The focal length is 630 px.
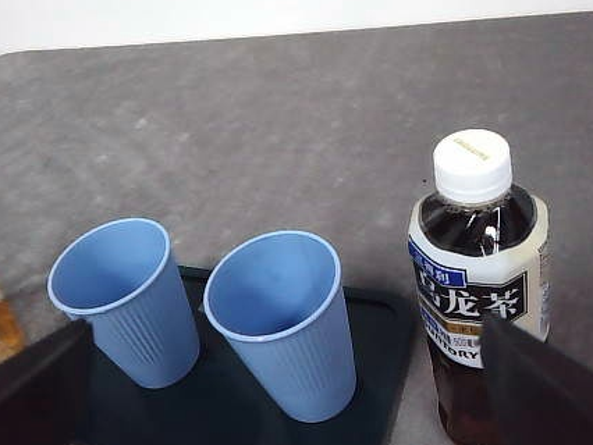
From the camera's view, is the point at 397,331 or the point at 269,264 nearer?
the point at 269,264

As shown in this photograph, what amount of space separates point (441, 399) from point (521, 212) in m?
0.14

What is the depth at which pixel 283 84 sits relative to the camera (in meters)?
0.73

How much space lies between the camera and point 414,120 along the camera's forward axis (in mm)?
620

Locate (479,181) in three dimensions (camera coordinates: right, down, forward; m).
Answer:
(0.073, -0.016, 0.250)

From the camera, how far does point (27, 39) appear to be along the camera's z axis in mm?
962

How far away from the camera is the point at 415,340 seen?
1.451 feet

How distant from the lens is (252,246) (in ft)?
1.30

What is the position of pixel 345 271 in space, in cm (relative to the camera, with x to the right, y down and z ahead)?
(3.9, 3.9, 50.1)

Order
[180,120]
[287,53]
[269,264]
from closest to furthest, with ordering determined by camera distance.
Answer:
[269,264] < [180,120] < [287,53]

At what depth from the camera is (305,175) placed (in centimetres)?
59.8

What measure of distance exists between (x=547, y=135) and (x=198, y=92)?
407mm

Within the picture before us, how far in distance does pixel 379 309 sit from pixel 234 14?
1.685 feet

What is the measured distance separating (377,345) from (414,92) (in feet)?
1.03

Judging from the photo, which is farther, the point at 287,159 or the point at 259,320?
the point at 287,159

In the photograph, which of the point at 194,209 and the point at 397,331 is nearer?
the point at 397,331

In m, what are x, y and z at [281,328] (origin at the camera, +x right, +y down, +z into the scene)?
(-0.010, 0.072, 0.432)

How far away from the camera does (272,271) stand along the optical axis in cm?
40.9

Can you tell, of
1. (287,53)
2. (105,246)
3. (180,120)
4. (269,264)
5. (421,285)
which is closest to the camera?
(421,285)

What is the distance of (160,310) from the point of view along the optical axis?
41.0 cm

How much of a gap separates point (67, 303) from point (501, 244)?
275mm

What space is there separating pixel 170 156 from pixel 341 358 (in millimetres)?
368

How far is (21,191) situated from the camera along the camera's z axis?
69.4cm
